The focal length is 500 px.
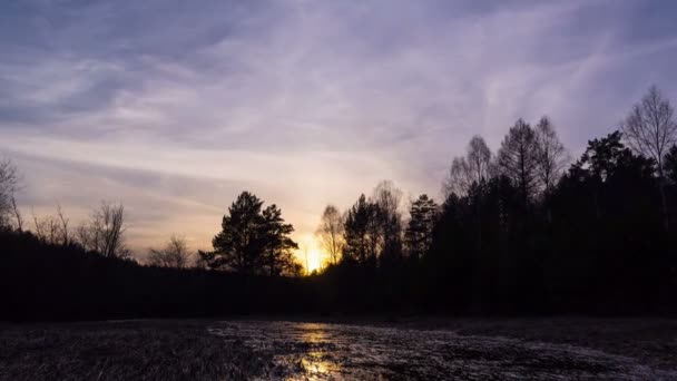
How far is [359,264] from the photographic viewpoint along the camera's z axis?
2613 inches

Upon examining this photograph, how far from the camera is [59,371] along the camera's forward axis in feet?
43.5

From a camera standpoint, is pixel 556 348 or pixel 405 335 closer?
pixel 556 348

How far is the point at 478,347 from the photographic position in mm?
22016

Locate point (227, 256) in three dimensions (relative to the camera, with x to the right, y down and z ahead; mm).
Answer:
(-15204, 9092, 68188)

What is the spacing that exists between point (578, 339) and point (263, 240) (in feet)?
164

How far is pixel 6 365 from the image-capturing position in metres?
14.1

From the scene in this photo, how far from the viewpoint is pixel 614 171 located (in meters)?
53.4

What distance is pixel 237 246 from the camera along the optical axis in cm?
6800

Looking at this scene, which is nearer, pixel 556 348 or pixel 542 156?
pixel 556 348

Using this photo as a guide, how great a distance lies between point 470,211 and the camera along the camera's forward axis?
53.8 m

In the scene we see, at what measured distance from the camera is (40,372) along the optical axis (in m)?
13.0

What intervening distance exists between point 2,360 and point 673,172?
60.5m

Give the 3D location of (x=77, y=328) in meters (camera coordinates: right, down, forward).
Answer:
(-18.33, 9.65, 34.88)

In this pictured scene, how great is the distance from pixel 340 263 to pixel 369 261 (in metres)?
4.03

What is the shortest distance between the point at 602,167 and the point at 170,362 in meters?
52.5

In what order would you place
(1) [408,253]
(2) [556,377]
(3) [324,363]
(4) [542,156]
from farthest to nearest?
1. (1) [408,253]
2. (4) [542,156]
3. (3) [324,363]
4. (2) [556,377]

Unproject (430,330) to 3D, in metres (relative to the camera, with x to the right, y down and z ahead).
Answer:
(6.14, 9.34, 33.22)

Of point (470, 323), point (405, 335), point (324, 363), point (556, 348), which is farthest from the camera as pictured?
point (470, 323)

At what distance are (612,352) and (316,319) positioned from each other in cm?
3751

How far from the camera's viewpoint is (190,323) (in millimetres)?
43844

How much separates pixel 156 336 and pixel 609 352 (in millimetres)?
20520

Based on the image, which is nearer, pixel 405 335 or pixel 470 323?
pixel 405 335
